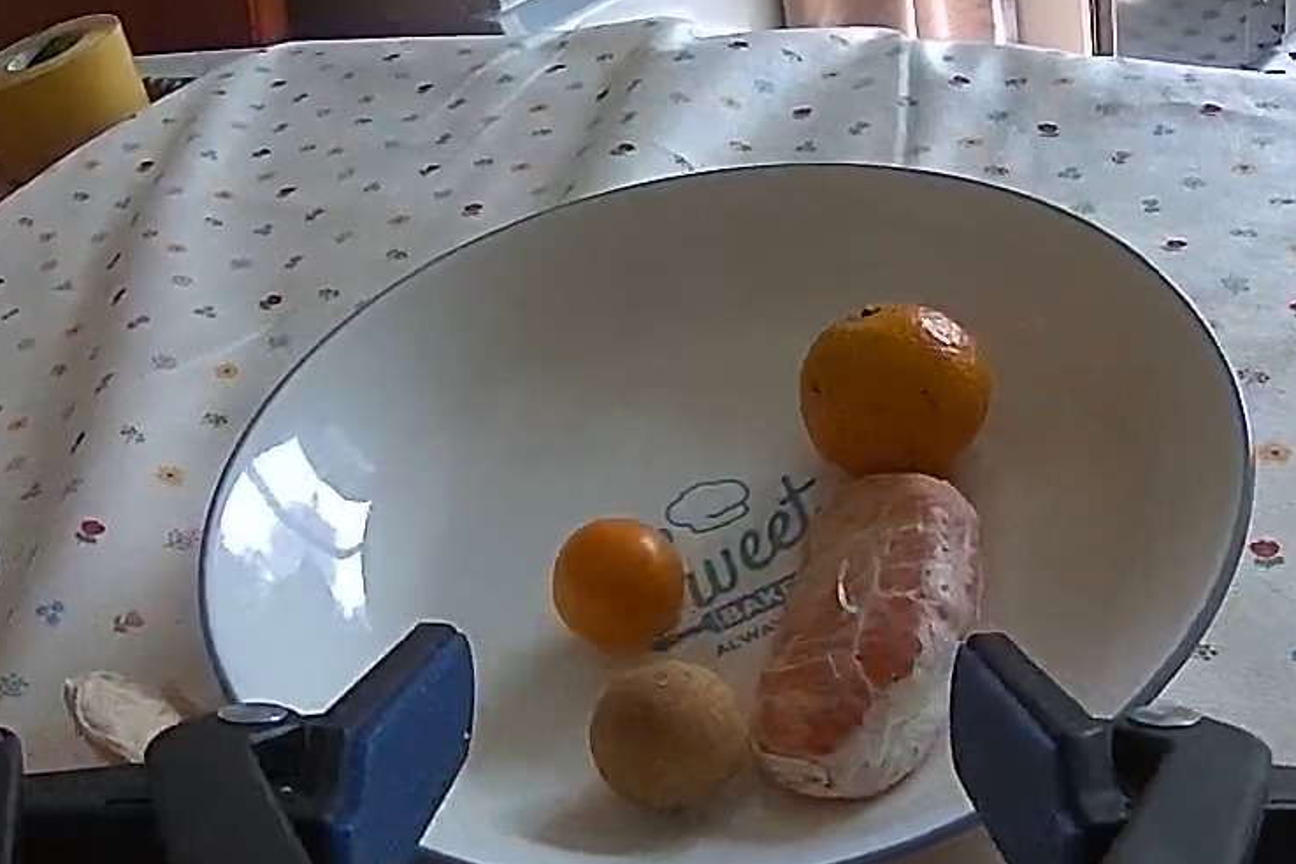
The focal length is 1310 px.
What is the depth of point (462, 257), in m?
0.326
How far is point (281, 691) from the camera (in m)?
0.224
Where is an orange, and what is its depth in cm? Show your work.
Location: (896, 380)
Edge pixels: (800, 387), (990, 394)
Size in the image = sqrt((990 - 800)**2 + (394 - 387)**2) = 190 px
Actual size ~ 4.1 cm
Depth = focal length * actual size / size in the image = 1310 * 4.1 / 190 = 28.3 cm
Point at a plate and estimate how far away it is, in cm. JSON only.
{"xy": [603, 357], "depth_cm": 32.2}
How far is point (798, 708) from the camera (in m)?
0.216
